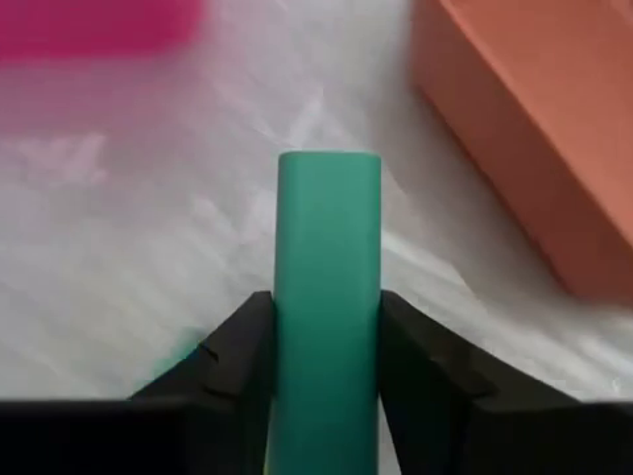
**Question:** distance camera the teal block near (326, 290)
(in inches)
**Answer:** The estimated depth of the teal block near (326, 290) from the camera is 3.6 inches.

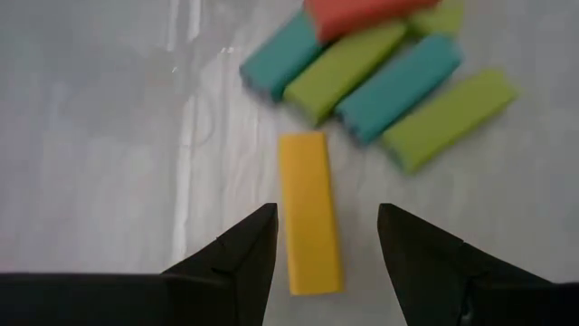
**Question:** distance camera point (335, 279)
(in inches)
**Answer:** The estimated depth of point (335, 279) from the camera is 4.9 inches.

